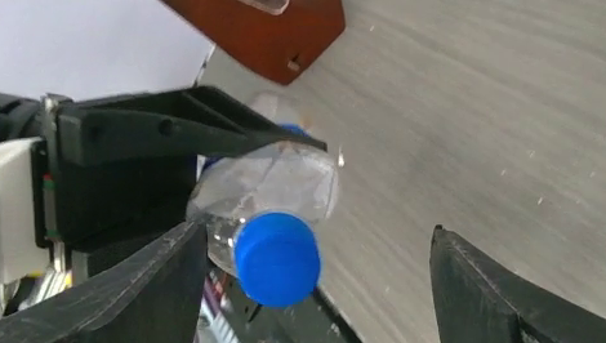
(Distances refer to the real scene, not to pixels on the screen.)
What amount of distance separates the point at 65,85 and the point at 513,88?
1.945 ft

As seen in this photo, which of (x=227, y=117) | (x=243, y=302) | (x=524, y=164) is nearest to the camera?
(x=227, y=117)

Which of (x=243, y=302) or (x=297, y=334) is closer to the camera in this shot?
(x=297, y=334)

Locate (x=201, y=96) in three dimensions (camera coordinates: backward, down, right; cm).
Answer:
(-30.4, -4.1, -5.4)

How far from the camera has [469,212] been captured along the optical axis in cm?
39.5

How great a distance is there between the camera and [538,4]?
1.266ft

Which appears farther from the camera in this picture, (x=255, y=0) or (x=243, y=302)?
(x=243, y=302)

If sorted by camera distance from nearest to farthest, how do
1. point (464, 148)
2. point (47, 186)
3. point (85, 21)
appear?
point (47, 186), point (464, 148), point (85, 21)

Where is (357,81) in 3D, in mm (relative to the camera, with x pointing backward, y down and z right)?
(-515, -83, 51)

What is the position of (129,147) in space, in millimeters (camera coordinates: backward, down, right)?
(-243, -10, -74)

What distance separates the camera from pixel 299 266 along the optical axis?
7.50 inches

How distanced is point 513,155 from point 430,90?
0.318ft

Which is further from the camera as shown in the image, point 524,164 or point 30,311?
point 524,164

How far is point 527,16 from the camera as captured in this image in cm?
39.2

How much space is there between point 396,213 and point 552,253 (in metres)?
0.133

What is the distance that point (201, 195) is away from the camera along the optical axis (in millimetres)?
256

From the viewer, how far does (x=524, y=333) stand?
75mm

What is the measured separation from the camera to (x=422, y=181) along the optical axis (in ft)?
1.422

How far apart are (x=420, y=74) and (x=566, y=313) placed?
15.45 inches

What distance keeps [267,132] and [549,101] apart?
0.200 metres

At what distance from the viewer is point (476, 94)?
0.411m

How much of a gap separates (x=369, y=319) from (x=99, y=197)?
10.28 inches

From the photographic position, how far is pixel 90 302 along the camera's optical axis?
90 millimetres
